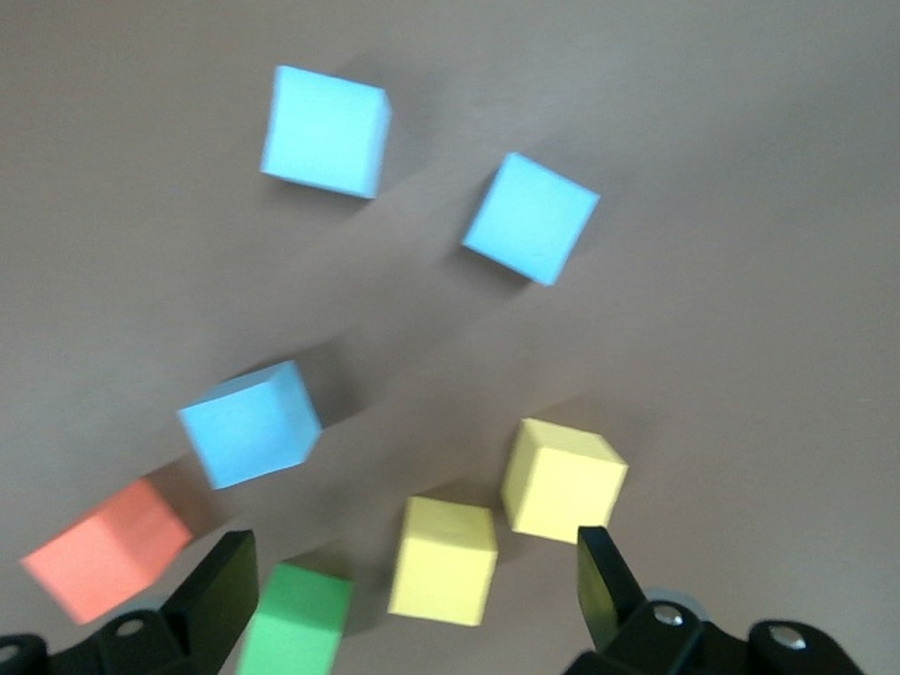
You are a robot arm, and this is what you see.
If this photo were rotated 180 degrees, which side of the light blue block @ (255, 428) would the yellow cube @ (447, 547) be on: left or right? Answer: left
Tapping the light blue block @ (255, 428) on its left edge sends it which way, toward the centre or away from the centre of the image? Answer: toward the centre
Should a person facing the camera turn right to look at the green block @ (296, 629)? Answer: yes
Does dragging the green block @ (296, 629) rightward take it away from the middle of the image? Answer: no
